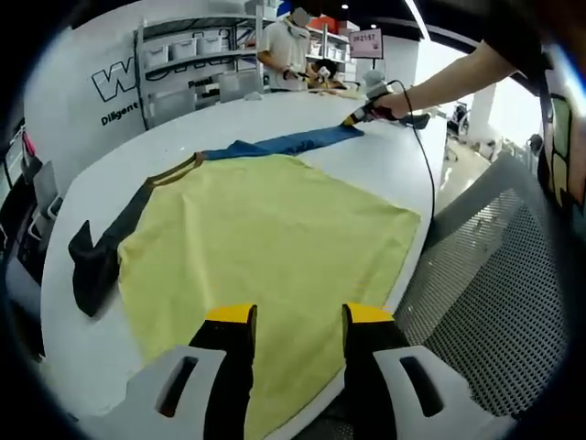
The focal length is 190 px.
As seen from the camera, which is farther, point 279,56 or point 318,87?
point 318,87

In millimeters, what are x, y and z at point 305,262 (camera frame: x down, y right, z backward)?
(44, 7, -194)

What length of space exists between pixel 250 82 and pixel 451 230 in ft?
8.489

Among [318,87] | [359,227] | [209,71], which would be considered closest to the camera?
[359,227]

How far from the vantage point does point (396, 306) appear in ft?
0.512

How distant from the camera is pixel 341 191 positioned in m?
0.284

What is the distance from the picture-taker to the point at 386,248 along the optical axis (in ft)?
0.674

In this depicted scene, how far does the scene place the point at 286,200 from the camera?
0.869ft

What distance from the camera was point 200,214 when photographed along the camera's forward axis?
0.238 meters

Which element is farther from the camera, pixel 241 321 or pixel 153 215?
pixel 153 215

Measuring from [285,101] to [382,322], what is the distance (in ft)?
3.451

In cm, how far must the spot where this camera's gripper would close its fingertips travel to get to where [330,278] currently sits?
6.6

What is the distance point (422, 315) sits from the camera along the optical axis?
0.146 meters

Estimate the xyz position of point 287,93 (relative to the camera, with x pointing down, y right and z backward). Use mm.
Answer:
(-867, -76, -1147)

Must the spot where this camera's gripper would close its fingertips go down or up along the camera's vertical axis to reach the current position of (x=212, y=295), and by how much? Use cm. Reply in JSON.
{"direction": "down", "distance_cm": 2.2}

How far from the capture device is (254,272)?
0.183 meters

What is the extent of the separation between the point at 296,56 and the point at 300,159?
138.4 cm

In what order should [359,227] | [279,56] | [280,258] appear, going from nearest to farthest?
[280,258] → [359,227] → [279,56]

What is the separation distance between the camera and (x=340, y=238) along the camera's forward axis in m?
0.217

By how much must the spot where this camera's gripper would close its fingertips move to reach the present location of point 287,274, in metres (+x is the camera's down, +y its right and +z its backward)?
(0.003, -0.008, -0.059)

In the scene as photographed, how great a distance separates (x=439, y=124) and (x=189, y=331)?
1488 mm

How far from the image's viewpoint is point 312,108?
2.411ft

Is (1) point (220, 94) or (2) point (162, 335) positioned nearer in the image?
(2) point (162, 335)

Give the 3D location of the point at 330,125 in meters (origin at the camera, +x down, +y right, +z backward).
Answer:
(-0.290, 0.102, -0.545)

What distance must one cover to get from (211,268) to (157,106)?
205.2 cm

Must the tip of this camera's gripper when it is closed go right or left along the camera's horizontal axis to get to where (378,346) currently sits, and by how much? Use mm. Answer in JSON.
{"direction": "right", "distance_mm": 36}

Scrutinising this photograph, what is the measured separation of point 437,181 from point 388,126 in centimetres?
39.1
